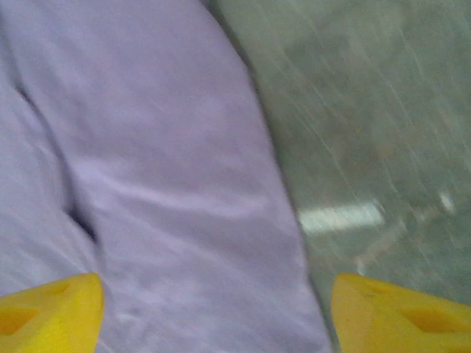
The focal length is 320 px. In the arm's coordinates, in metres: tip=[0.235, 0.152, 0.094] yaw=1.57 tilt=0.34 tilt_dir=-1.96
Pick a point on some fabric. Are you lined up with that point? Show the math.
Fabric: pixel (114, 156)
Spot straight below the gripper: (265, 188)
Error right in the image ≈ -0.090 m
Error up in the image ≈ 0.011 m
Image right, in the arm's axes = (cos(yaw), sin(yaw)) = (cos(1.57), sin(1.57)) = (0.001, 1.000)
Image up, in the arm's axes = (-sin(yaw), cos(yaw)) = (-1.000, 0.001)
Move = error right × image right + error up × image up = -0.090 × (0.001, 1.000) + 0.011 × (-1.000, 0.001) = (-0.011, -0.090) m
New position = tip + move = (0.235, 0.152) + (-0.011, -0.090) = (0.224, 0.062) m
Length of the move = √((-0.011)² + (-0.090)²) = 0.091 m
Lined up (within 0.02 m)? 0.091 ≥ 0.02, so no
